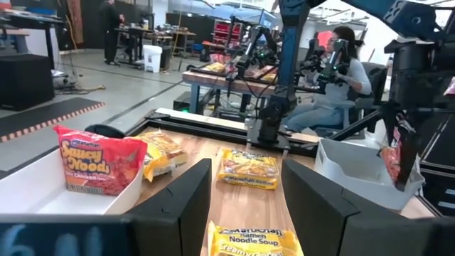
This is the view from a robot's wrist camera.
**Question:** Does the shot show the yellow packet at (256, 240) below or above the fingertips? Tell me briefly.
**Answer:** The yellow packet at (256, 240) appears below the fingertips in the shot.

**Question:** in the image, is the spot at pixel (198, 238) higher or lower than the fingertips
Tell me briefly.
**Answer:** In the image, the spot at pixel (198, 238) appears lower than the fingertips.

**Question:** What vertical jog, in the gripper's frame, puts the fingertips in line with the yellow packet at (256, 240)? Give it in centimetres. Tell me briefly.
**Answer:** It's 20.3 centimetres down in the gripper's frame.

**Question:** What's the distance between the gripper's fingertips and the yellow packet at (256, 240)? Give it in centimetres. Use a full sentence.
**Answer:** From the end effector fingertips to the yellow packet at (256, 240) it is 25.7 centimetres.

